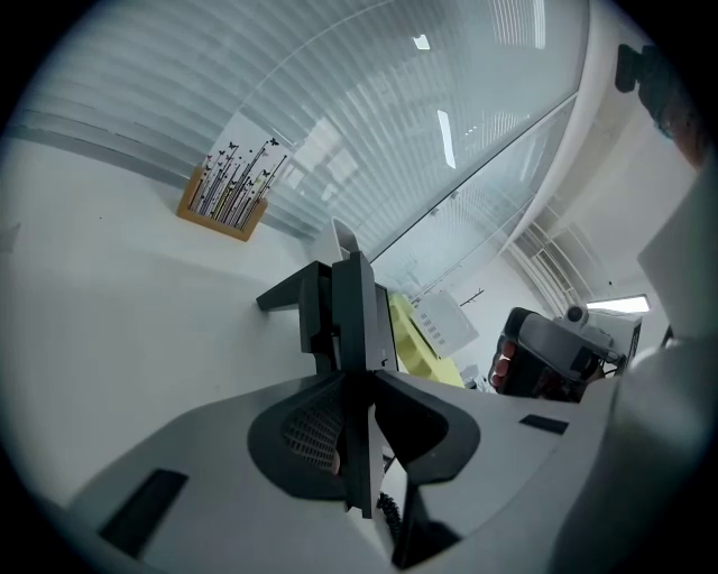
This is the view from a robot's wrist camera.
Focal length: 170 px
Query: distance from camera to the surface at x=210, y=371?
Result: The surface at x=210, y=371 sits about 9.2 cm away.
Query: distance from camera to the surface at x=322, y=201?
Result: The surface at x=322, y=201 sits about 33.3 cm away.
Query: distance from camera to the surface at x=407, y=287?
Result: The surface at x=407, y=287 sits about 112.5 cm away.
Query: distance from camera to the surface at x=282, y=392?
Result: The surface at x=282, y=392 sits about 7.0 cm away.
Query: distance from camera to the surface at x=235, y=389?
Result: The surface at x=235, y=389 sits about 9.9 cm away.
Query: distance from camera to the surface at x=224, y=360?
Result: The surface at x=224, y=360 sits about 10.7 cm away.
